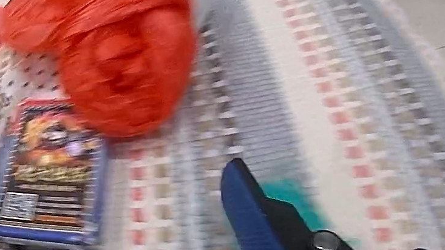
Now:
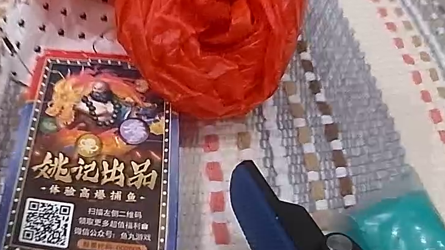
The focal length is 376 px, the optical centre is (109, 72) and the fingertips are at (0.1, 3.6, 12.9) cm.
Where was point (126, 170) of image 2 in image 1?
[68, 173]
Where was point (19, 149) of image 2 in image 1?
[4, 164]
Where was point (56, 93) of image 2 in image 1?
[28, 128]
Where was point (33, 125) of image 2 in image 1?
[13, 149]
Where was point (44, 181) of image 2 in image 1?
[18, 182]
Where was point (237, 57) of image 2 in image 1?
[137, 94]
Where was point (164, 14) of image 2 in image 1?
[84, 71]
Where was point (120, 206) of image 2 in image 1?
[63, 194]
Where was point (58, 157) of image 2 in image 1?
[28, 167]
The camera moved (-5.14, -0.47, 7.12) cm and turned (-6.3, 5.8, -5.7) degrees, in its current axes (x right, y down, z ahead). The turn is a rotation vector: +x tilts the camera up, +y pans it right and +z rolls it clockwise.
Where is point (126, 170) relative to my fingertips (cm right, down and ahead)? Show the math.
Same point in image 1: (68, 173)
Lens distortion: small
Without the rotation = (68, 173) rotated by (6.3, -5.8, 5.7) degrees = (23, 125)
Shift in x = 23 − 126 = -103 px
Pixels from centre = 23 − 109 = -86 px
Depth = (focal length × move right − pixels from centre × move ahead) ÷ shift = (376 × (-5.14) − (-86) × 7.12) ÷ (-103) = (-1932.64 − (-612.32)) ÷ (-103) = -1320.32 ÷ (-103) = 12.8 cm
Right of the camera = (x − centre x) × depth ÷ focal length = (126 − 109) × 12.8 ÷ 376 = 0.6 cm
Down from the camera = (y − centre y) × depth ÷ focal length = (170 − 72) × 12.8 ÷ 376 = 3.3 cm
From the fingertips = (right, down, depth) − fingertips = (0.6, 3.3, 12.8) − (0.1, 3.6, 12.9) = (0.5, -0.3, -0.1) cm
Is that point where the fingertips would close? yes
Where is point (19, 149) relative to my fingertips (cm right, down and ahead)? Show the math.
Same point in image 1: (4, 164)
Lens distortion: small
Without the rotation = (4, 164) rotated by (6.3, -5.8, 5.7) degrees = (-43, 111)
Shift in x = -43 − 19 = -62 px
Pixels from centre = -43 − 109 = -152 px
Depth = (focal length × move right − pixels from centre × move ahead) ÷ shift = (376 × (-5.14) − (-152) × 7.12) ÷ (-62) = (-1932.64 − (-1082.24)) ÷ (-62) = -850.4 ÷ (-62) = 13.7 cm
Right of the camera ≈ -3.4 cm
Down from the camera ≈ 2.9 cm
From the fingertips = (right, down, depth) − fingertips = (-3.4, 2.9, 13.7) − (0.1, 3.6, 12.9) = (-3.5, -0.7, 0.8) cm
Is that point where the fingertips would close? maybe
